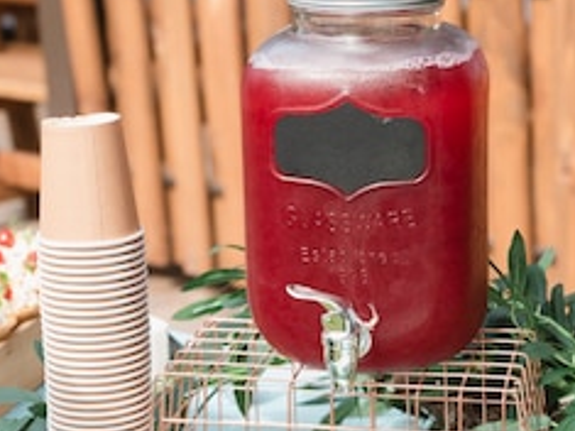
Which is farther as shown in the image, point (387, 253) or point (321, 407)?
point (321, 407)

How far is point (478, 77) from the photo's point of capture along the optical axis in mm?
1303

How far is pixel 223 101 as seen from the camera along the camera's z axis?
4.74 meters

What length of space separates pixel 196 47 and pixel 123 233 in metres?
3.48

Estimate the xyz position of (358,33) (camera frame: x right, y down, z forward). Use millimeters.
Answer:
(51, -131, 1286)

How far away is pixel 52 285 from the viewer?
1397mm

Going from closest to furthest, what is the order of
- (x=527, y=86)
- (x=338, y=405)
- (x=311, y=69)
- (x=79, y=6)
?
(x=311, y=69) < (x=338, y=405) < (x=527, y=86) < (x=79, y=6)

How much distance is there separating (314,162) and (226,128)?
3.51 m

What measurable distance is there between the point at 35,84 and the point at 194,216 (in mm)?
926

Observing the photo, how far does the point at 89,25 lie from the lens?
5.04 metres

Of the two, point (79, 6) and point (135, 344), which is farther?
point (79, 6)

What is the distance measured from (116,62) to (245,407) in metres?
3.66

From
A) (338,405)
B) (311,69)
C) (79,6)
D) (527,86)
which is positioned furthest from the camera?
(79,6)

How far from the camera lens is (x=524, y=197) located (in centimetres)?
425

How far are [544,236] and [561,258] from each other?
0.07 meters

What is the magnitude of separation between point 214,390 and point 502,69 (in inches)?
108

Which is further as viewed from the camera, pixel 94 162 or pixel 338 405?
pixel 338 405

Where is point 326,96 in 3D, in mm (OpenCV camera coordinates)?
(28, -83, 1251)

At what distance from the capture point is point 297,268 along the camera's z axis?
1.30 metres

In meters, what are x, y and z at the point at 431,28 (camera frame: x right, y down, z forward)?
(0.11, -0.14, 1.31)

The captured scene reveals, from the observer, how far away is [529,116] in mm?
4219

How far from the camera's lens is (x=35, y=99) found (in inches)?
218

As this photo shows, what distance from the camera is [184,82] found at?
191 inches
